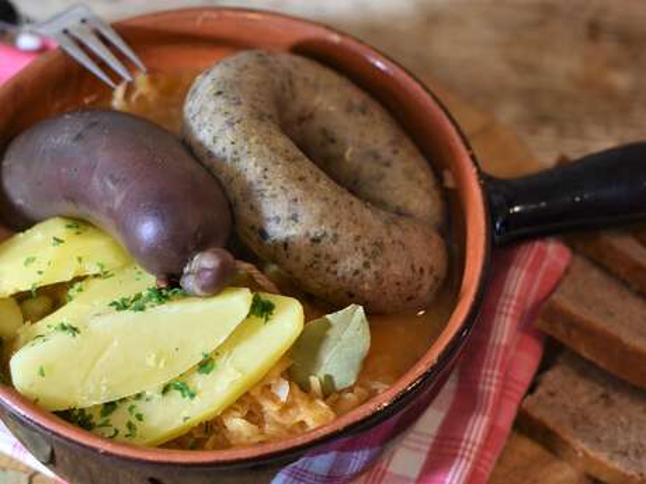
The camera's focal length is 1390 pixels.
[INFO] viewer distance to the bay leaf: 49.5 centimetres
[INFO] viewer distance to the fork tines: 58.3 centimetres
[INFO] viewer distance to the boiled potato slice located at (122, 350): 47.5 centimetres
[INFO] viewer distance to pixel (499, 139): 65.3 centimetres
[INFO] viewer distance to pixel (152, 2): 78.1 centimetres
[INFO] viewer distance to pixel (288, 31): 60.2 centimetres
